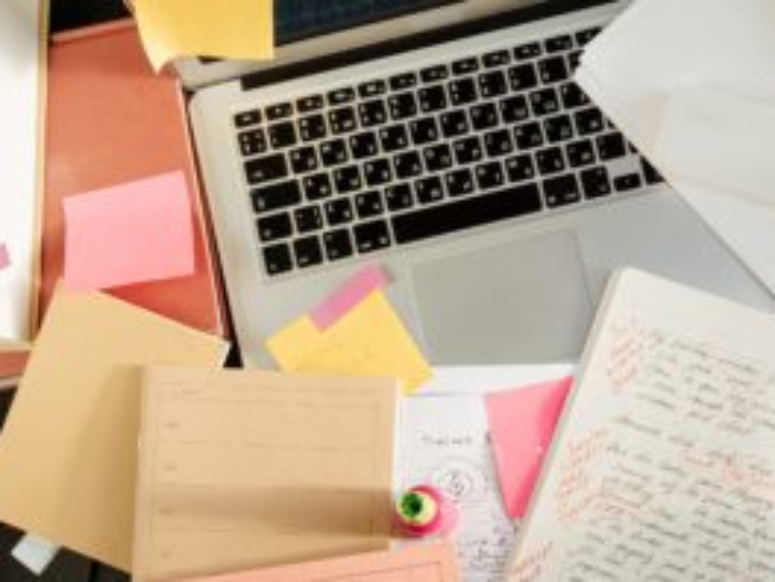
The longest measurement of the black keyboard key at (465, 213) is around 9 cm.
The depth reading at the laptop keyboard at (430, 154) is 110 cm.
